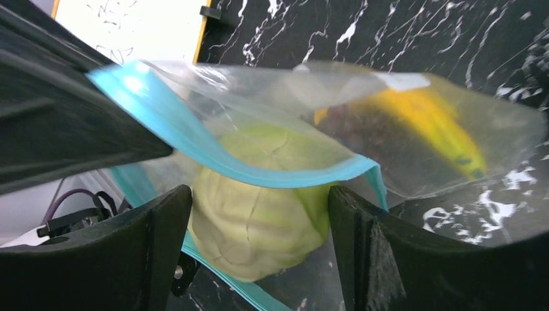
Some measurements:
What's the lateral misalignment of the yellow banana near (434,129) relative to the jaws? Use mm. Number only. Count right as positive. 172
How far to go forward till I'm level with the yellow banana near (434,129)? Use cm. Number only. 11.7
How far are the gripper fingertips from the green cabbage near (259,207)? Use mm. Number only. 21
